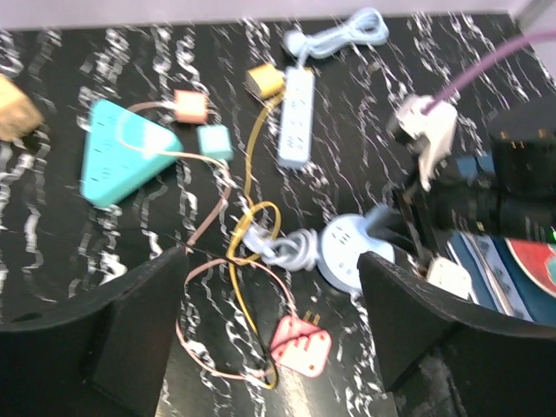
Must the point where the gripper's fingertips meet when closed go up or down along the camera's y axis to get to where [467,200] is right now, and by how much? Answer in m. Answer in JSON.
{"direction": "up", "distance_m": 0.030}

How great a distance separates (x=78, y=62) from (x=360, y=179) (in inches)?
18.72

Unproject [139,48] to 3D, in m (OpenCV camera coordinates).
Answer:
(-0.229, -0.268, 0.551)

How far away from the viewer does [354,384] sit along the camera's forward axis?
410 mm

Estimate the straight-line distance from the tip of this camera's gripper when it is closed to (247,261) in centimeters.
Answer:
29.9

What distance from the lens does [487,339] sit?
0.063 meters

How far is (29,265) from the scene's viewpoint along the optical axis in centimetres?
40.1

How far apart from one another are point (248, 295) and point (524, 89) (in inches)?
26.51

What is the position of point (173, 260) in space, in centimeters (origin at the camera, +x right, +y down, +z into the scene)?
(-3.9, 1.8, 12.6)

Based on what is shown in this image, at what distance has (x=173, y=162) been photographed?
1.584 feet

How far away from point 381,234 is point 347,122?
228 millimetres

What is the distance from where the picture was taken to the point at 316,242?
43.9cm

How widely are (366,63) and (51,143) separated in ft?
1.742

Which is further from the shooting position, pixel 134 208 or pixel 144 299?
pixel 134 208

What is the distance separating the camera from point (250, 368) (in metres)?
0.398

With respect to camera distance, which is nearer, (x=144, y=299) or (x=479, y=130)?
(x=144, y=299)

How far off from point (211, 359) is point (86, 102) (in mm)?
407

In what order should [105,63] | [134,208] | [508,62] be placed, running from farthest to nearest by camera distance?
[508,62] > [105,63] > [134,208]

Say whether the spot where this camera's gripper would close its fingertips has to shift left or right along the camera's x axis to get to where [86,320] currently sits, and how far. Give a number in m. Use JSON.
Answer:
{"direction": "left", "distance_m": 0.037}

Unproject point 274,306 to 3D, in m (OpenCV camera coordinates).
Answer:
(-0.005, 0.120, 0.430)

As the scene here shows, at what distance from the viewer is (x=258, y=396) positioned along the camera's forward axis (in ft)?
1.274

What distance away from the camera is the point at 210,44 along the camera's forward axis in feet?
1.896

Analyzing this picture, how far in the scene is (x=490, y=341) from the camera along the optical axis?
0.062 metres

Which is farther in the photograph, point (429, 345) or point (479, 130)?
point (479, 130)

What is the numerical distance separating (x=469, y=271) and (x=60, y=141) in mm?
610

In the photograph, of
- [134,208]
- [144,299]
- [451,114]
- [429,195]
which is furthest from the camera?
[134,208]

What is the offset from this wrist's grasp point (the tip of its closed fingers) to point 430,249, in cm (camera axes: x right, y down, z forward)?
(16.0, 2.1, 20.4)
